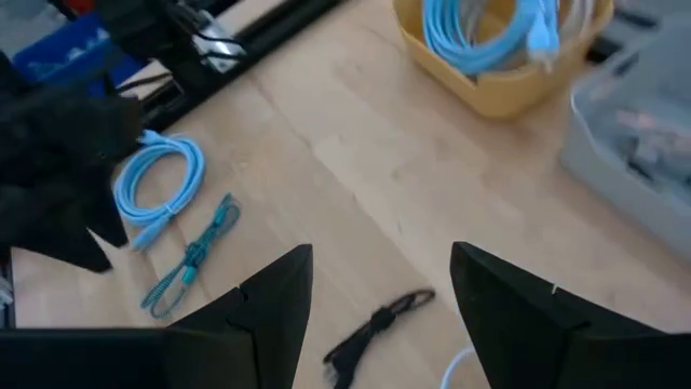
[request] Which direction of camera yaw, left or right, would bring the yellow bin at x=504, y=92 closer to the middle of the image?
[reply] right
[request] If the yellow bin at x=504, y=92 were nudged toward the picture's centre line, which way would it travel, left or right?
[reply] left
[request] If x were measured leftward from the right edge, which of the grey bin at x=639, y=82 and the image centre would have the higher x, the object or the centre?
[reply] the centre
